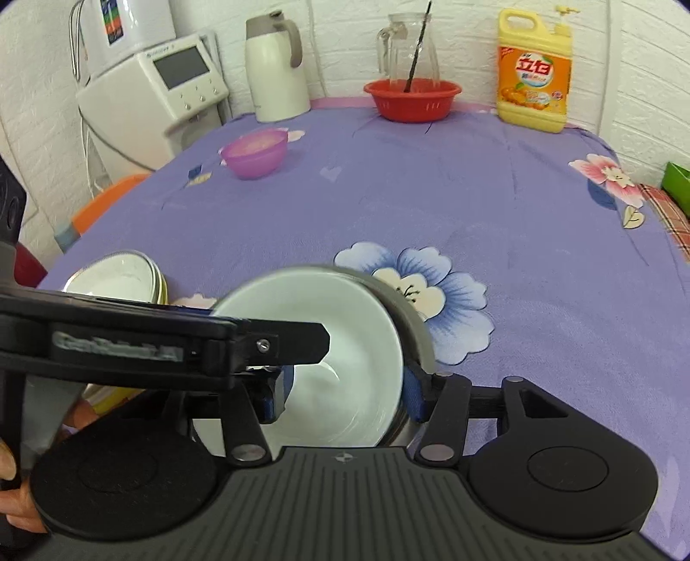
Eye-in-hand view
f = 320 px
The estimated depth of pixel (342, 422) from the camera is 131 millimetres.
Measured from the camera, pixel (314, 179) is 394 millimetres away.
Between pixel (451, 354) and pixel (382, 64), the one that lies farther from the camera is pixel (382, 64).
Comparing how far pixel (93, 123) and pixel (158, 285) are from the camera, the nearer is pixel (158, 285).
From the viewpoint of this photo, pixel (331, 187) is 370 millimetres away.
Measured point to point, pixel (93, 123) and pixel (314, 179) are 857 millimetres apart.
